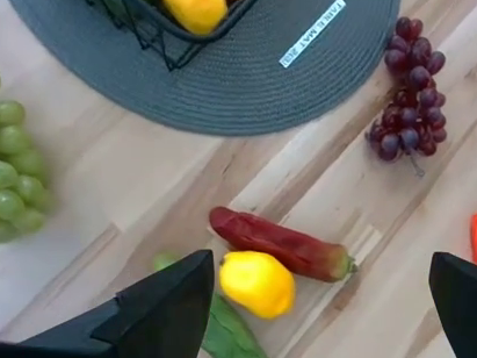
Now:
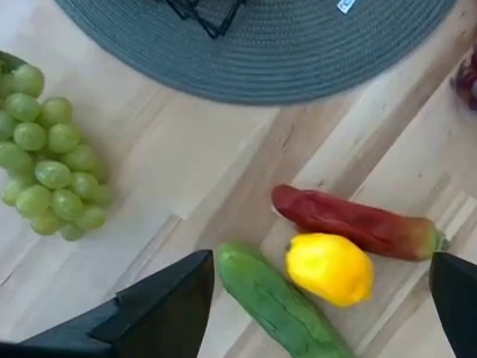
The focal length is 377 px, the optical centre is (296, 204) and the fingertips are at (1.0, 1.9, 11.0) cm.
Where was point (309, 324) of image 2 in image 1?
[235, 333]
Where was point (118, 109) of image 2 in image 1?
[70, 121]
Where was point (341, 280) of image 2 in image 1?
[268, 293]
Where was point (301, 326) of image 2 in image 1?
[228, 334]
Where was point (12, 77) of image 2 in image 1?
out of view
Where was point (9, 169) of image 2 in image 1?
out of view
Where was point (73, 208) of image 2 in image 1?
[15, 208]
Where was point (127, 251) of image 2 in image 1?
[59, 257]
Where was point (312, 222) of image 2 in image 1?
[245, 241]
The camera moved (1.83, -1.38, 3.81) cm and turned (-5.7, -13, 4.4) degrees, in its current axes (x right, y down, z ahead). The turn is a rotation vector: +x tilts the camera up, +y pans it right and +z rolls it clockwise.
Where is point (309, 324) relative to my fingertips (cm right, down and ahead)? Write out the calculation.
Match in image 1: (235, 333)
Lens distortion: small
Without the rotation = (235, 333) rotated by (5.7, 13, -4.4) degrees = (330, 292)
Parallax in y = 292 - 324 = -32 px
Pixels from centre = 292 - 204 = 88 px
Depth = (focal length * move down - pixels from centre * move ahead) / parallax = (377 * (-1.38) - 88 * 3.81) / (-32) = (-520.26 - 335.28) / (-32) = -855.54 / (-32) = 26.7 cm
Right of the camera = (x - centre x) * depth / focal length = (309 - 296) * 26.7 / 377 = 0.9 cm
Down from the camera = (y - centre y) * depth / focal length = (324 - 204) * 26.7 / 377 = 8.5 cm
Offset = (right, down, depth) - fingertips = (0.9, 8.5, 26.7) - (1.0, 1.9, 11.0) = (-0.1, 6.6, 15.7) cm
Between the fingers? no
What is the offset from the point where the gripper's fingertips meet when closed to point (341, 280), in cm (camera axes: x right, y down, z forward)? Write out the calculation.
Match in image 1: (268, 293)
Lens distortion: small
Without the rotation = (268, 293) rotated by (5.7, 13, -4.4) degrees = (359, 253)
Parallax in y = 253 - 280 = -27 px
Pixels from centre = 253 - 204 = 49 px
Depth = (focal length * move down - pixels from centre * move ahead) / parallax = (377 * (-1.38) - 49 * 3.81) / (-27) = (-520.26 - 186.69) / (-27) = -706.95 / (-27) = 26.2 cm
Right of the camera = (x - centre x) * depth / focal length = (341 - 296) * 26.2 / 377 = 3.1 cm
Down from the camera = (y - centre y) * depth / focal length = (280 - 204) * 26.2 / 377 = 5.3 cm
Offset = (right, down, depth) - fingertips = (3.1, 5.3, 26.2) - (1.0, 1.9, 11.0) = (2.1, 3.4, 15.2) cm
Between the fingers? no
